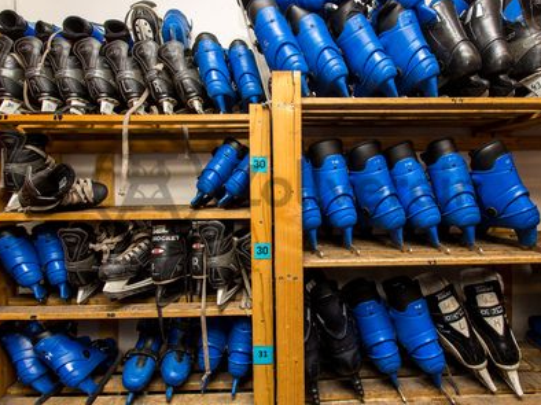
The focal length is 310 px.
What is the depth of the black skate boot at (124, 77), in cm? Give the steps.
Endpoints: (109, 42), (137, 102)
Real span: about 23.3 cm
Span in the image = sqrt((137 - 109)^2 + (102 - 42)^2) = 66 px
Distance from the camera = focal length * real span / span in the image = 310 * 23.3 / 66 = 109.4 cm
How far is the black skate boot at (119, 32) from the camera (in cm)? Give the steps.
Endpoints: (104, 35), (130, 35)
Real span: about 9.6 cm
Span in the image = 130 - 104 = 26 px
Distance from the camera = focal length * real span / span in the image = 310 * 9.6 / 26 = 114.5 cm
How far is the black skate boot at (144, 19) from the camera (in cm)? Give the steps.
Endpoints: (142, 0), (142, 40)
Real span: about 15.3 cm
Span in the image = 40 - 0 = 40 px
Distance from the camera = focal length * real span / span in the image = 310 * 15.3 / 40 = 118.6 cm
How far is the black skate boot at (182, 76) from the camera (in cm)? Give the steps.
Endpoints: (168, 41), (203, 113)
Real span: about 28.1 cm
Span in the image = sqrt((203 - 168)^2 + (113 - 41)^2) = 80 px
Distance from the camera = focal length * real span / span in the image = 310 * 28.1 / 80 = 108.9 cm
